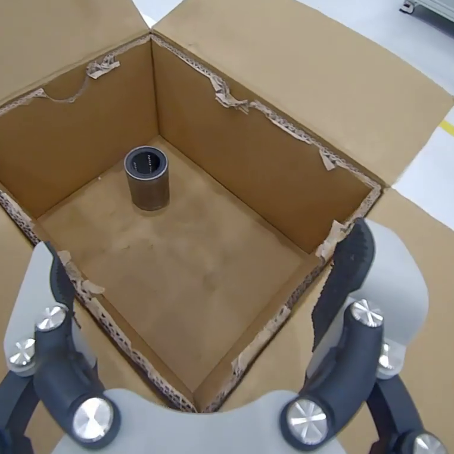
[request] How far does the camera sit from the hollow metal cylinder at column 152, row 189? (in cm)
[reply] 33.7 cm
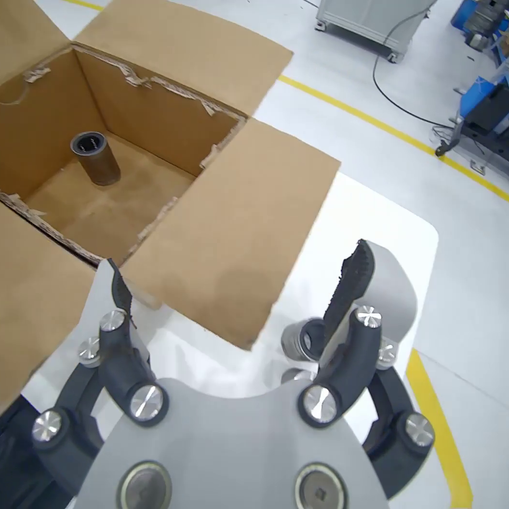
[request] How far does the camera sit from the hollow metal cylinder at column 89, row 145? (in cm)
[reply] 35.4 cm
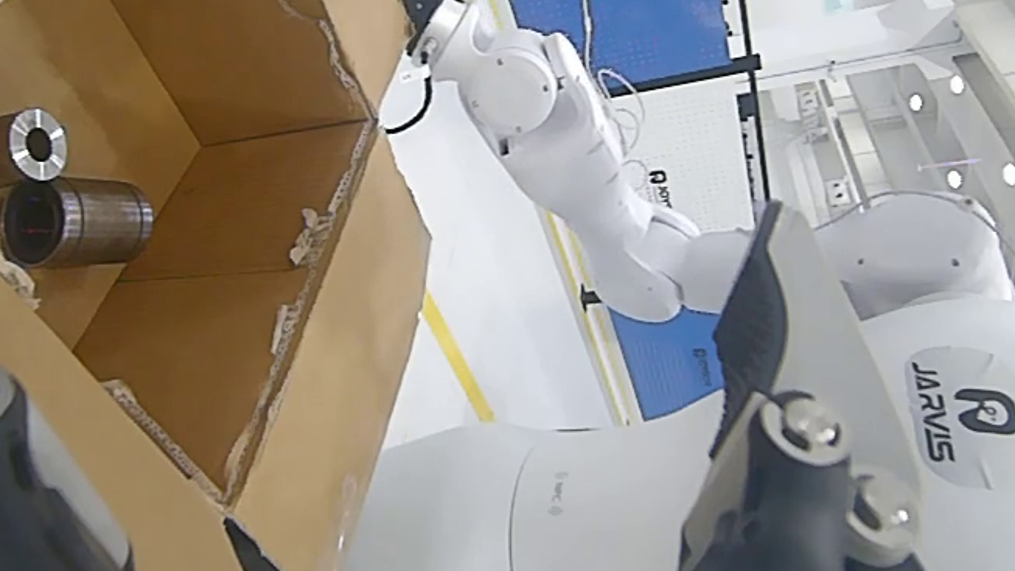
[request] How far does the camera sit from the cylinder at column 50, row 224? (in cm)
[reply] 41.0 cm
